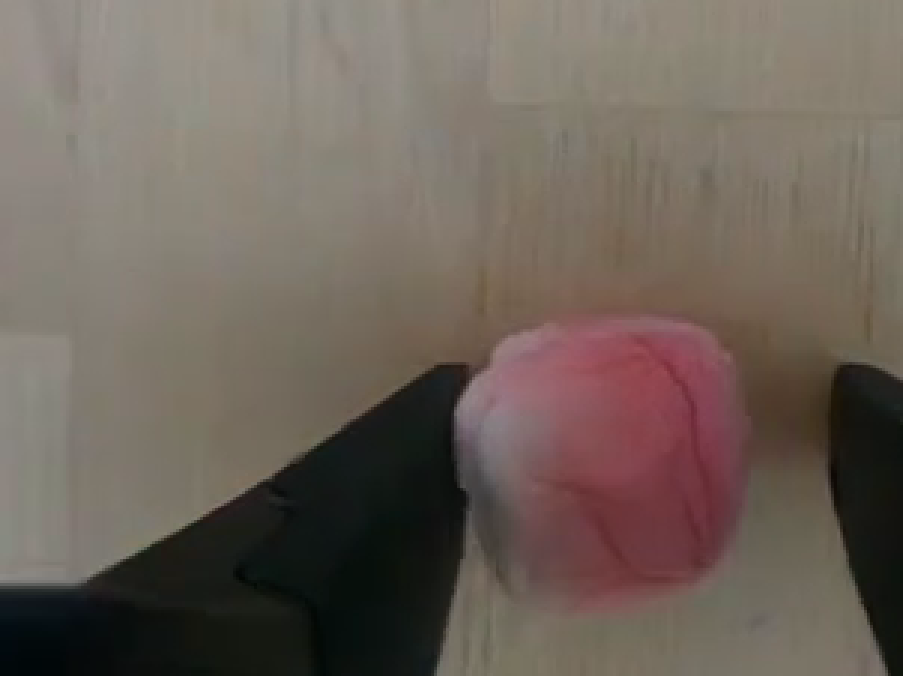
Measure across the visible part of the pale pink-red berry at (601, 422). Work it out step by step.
True size ~ 2.9 cm
Endpoints: (601, 318), (601, 605)
Size in the image = 605 - 318 = 287 px
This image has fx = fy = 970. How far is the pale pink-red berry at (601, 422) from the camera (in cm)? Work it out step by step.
Depth = focal length * true size / size in the image = 970 * 2.9 / 287 = 9.8 cm
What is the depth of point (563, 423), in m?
0.096
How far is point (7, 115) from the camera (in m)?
0.112
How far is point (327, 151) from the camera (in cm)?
11.3
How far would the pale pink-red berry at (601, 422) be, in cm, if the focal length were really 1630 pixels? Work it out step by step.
Depth = focal length * true size / size in the image = 1630 * 2.9 / 287 = 16.5 cm
